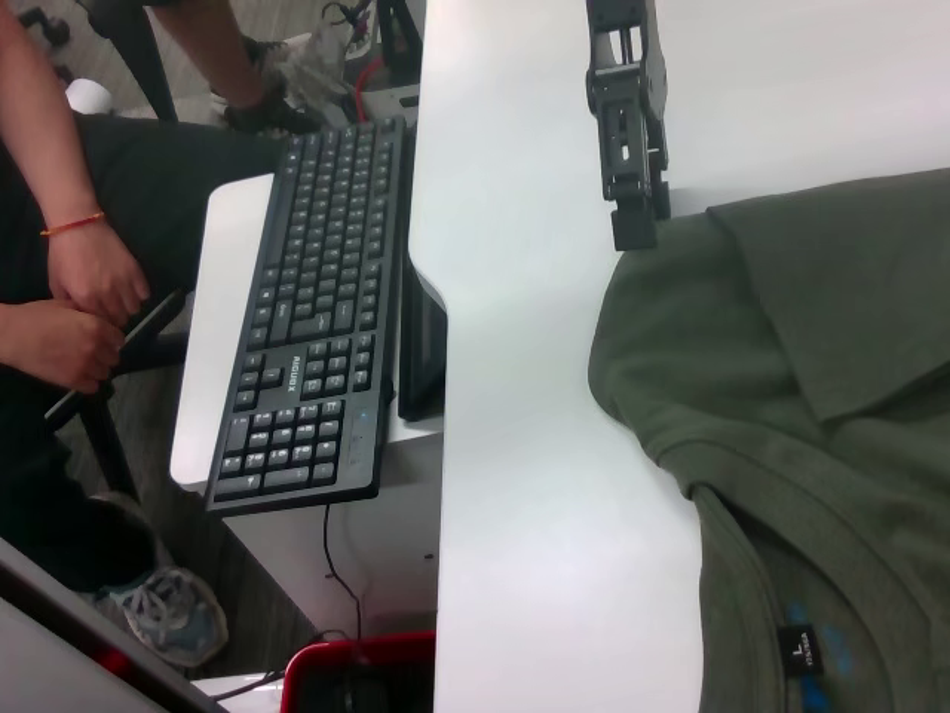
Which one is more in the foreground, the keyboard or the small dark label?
The small dark label

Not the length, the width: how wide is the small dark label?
1.2cm

